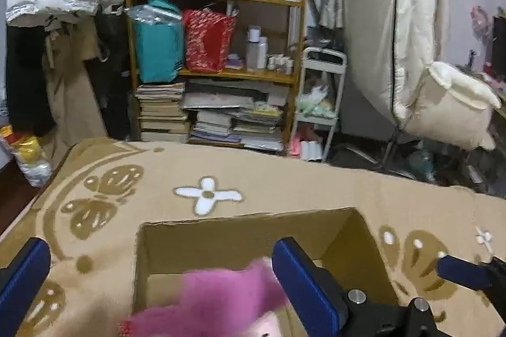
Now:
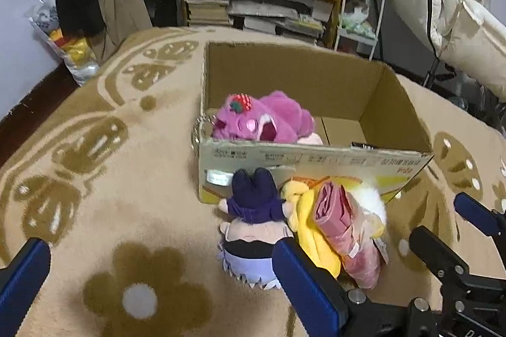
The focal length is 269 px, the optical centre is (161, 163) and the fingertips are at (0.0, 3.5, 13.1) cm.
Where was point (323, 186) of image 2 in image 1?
out of view
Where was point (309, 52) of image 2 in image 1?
[261, 220]
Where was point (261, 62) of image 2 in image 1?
[204, 238]
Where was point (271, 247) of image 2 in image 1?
out of view
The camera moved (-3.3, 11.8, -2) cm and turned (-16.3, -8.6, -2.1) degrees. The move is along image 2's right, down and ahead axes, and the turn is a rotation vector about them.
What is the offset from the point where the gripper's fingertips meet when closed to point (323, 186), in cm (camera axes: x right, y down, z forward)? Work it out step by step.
Match in image 1: out of view, so can't triangulate
Estimated depth ≈ 19.5 cm
Right of the camera ≈ 13.6 cm
Down from the camera ≈ 2.0 cm
Offset = (right, down, depth) - fingertips = (13.6, 2.0, 19.5) - (0.0, 3.5, 13.1) = (13.6, -1.5, 6.4) cm
Would closing now pinch that exact spot? no
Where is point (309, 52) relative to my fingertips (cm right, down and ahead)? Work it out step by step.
Match in image 1: (261, 220)
Lens distortion: too large to triangulate
Estimated depth ≈ 25.7 cm
Right of the camera ≈ 17.0 cm
Down from the camera ≈ -12.8 cm
Offset = (right, down, depth) - fingertips = (17.0, -12.8, 25.7) - (0.0, 3.5, 13.1) = (17.0, -16.3, 12.6) cm
Would closing now pinch that exact spot? no
